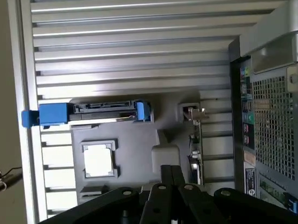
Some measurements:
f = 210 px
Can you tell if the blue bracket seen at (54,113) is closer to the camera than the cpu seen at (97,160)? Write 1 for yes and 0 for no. 1
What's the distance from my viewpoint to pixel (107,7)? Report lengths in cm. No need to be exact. Roughly 35cm
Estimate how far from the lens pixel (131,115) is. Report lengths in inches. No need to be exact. Roughly 8in
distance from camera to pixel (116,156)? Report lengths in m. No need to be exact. Roughly 0.36m
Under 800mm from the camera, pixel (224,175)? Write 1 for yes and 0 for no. 1
